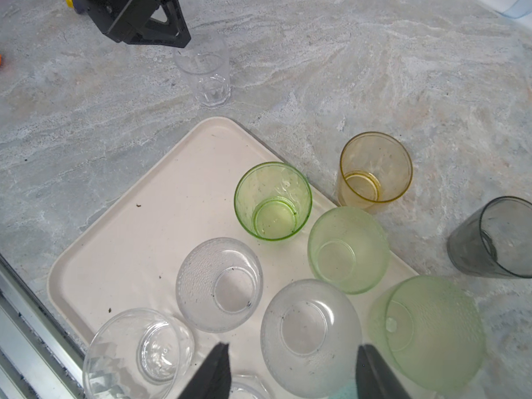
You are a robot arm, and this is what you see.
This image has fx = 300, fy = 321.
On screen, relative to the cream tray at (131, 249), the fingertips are lower.
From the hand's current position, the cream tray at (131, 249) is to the left.
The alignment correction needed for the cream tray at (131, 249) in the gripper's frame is 18 cm to the left and 12 cm down.
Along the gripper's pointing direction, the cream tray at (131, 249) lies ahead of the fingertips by 21 cm.
